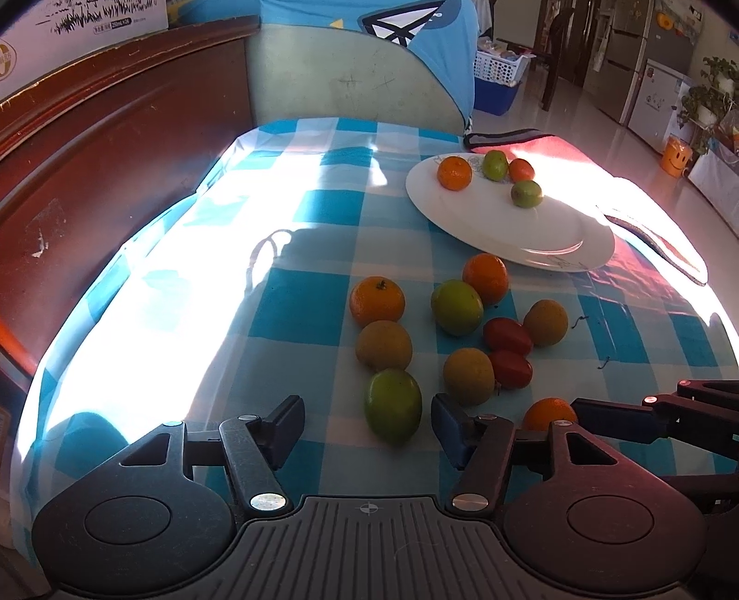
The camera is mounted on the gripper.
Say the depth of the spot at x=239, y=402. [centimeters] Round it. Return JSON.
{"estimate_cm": 17}

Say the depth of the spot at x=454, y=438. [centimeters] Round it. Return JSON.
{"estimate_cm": 11}

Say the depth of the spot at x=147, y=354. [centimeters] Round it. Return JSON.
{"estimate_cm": 18}

